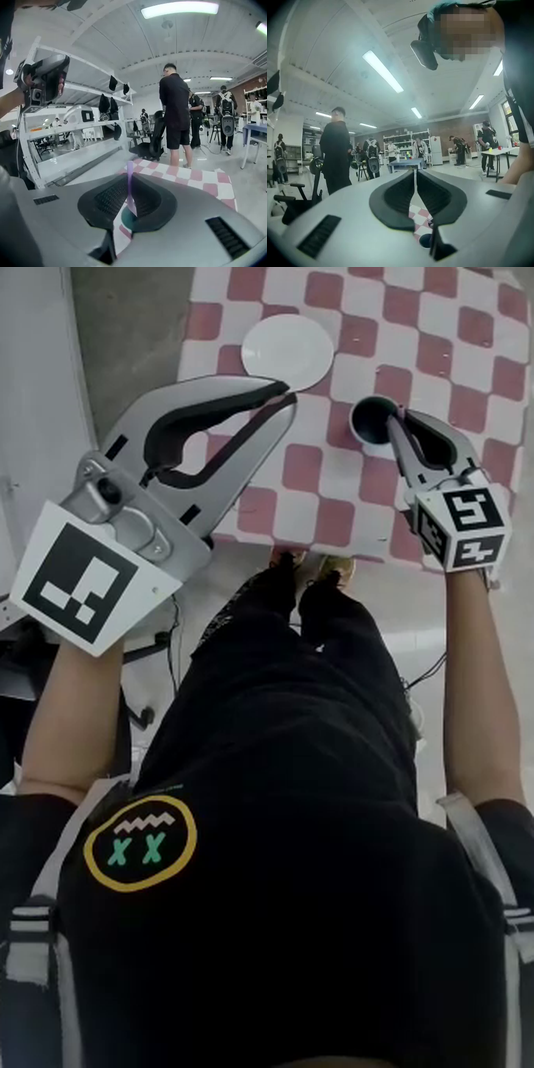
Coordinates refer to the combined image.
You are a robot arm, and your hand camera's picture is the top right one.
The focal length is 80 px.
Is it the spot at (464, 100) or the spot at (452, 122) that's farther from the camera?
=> the spot at (452, 122)
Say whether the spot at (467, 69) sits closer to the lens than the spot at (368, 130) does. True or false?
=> true
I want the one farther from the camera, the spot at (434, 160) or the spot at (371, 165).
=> the spot at (434, 160)
